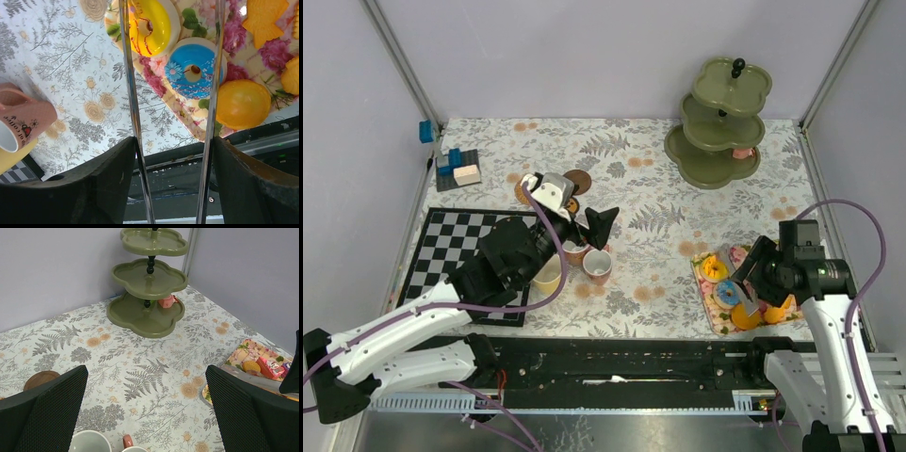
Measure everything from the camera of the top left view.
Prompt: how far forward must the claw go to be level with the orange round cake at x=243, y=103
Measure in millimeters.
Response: 64 millimeters.

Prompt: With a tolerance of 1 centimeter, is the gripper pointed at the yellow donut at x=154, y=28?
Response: No.

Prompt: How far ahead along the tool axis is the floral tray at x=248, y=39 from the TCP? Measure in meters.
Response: 0.114 meters.

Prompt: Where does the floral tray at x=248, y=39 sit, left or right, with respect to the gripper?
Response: Right.

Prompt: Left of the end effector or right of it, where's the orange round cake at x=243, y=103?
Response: Right.

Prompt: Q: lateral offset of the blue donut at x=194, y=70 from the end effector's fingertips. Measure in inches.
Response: Right by 0.9 inches.

